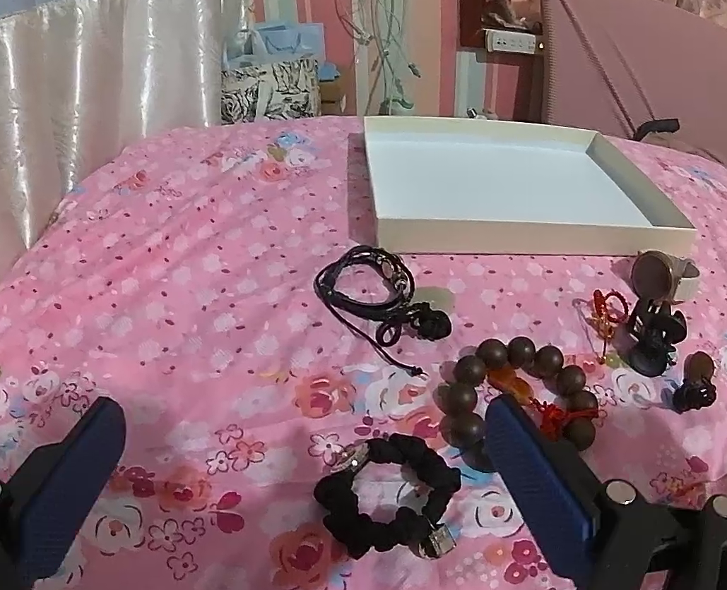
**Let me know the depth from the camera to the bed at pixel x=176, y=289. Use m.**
0.307 m

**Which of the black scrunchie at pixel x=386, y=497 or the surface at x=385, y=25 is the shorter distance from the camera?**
The black scrunchie at pixel x=386, y=497

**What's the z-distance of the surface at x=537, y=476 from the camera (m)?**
0.081 m

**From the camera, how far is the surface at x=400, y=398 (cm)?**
24.9 cm

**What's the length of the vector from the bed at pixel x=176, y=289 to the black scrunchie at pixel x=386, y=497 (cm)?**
21.4 cm

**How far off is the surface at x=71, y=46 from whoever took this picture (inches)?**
14.6 in

